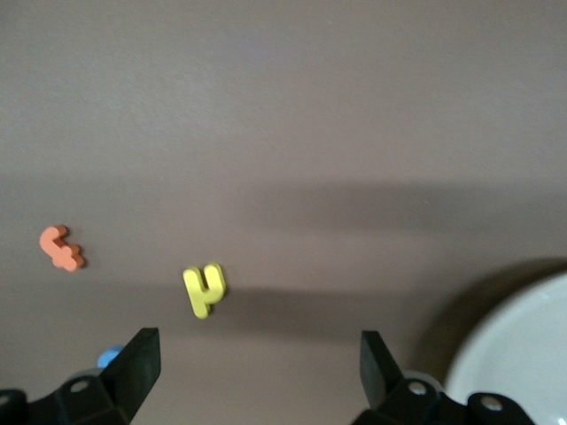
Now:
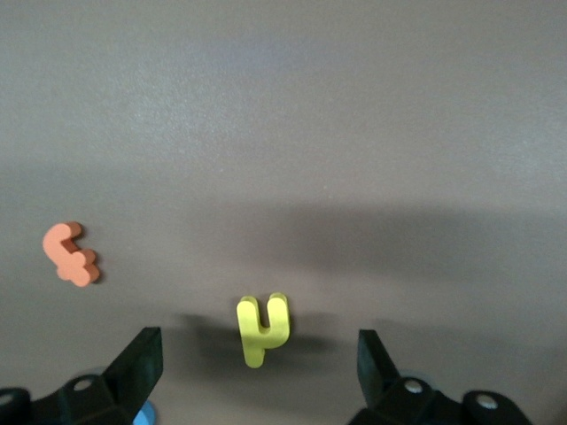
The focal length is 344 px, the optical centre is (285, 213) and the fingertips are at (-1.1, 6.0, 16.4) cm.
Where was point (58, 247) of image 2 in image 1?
[51, 244]
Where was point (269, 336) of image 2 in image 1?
[209, 294]
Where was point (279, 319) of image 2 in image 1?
[214, 282]
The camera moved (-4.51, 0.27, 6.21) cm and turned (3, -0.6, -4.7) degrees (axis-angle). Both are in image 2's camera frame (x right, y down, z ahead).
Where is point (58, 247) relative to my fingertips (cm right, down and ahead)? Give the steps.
Match in image 1: (51, 244)
Lens distortion: small
Without the rotation = (51, 244) rotated by (-3, 0.6, 4.7) degrees = (53, 243)
Disparity in x = 53 - 58 = -5 px, too small to triangulate
Depth ≈ 15.9 cm
Right of the camera = (x - centre x) · depth / focal length = (58 - 285) · 15.9 / 344 = -10.5 cm
Down from the camera = (y - centre y) · depth / focal length = (247 - 213) · 15.9 / 344 = 1.6 cm
From the fingertips = (right, down, depth) - fingertips = (-10.5, 1.6, 15.9) - (-1.1, 6.0, 16.4) = (-9.4, -4.4, -0.5) cm
Between the fingers? no
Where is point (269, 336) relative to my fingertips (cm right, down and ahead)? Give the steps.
Match in image 1: (209, 294)
Lens distortion: small
Without the rotation = (209, 294) rotated by (-3, 0.6, 4.7) degrees = (205, 307)
Disparity in x = 205 - 269 = -64 px
Pixels from centre = 205 - 285 = -80 px
Depth = (focal length · move right - pixels from centre · move ahead) / disparity = (344 · (-4.51) - (-80) · 6.21) / (-64) = (-1551.44 - (-496.8)) / (-64) = -1054.64 / (-64) = 16.5 cm
Right of the camera = (x - centre x) · depth / focal length = (269 - 285) · 16.5 / 344 = -0.8 cm
Down from the camera = (y - centre y) · depth / focal length = (336 - 213) · 16.5 / 344 = 5.9 cm
From the fingertips = (right, down, depth) - fingertips = (-0.8, 5.9, 16.5) - (-1.1, 6.0, 16.4) = (0.3, -0.1, 0.1) cm
Between the fingers? yes
